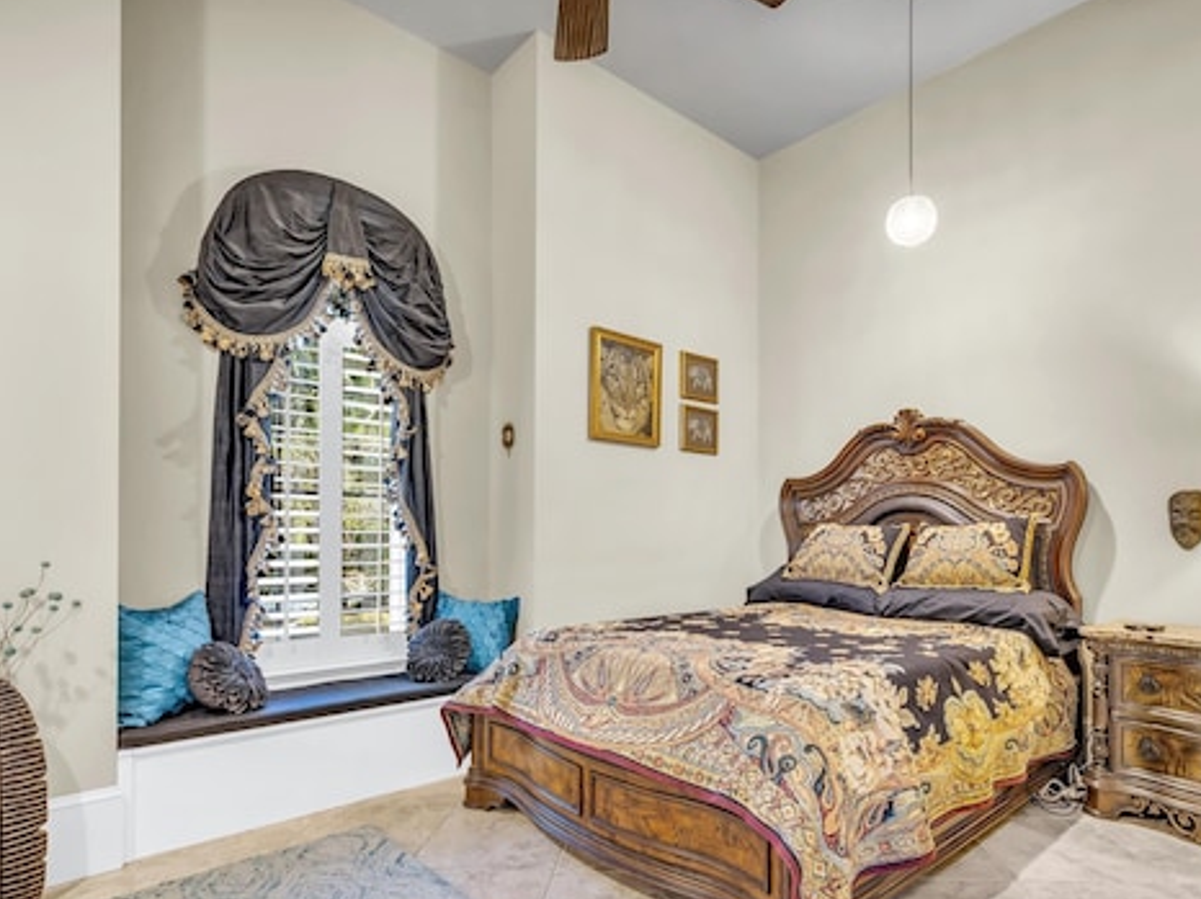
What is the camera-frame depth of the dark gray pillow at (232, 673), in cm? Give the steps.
Edge pixels: (187, 683), (267, 683)
Real size parallel to the image plane ≈ 31.2 cm
Apparent size = 267 - 187 = 80 px
Focal length ≈ 710 px
Distance from the camera = focal length · real size / apparent size = 710 · 31.2 / 80 = 276.9 cm
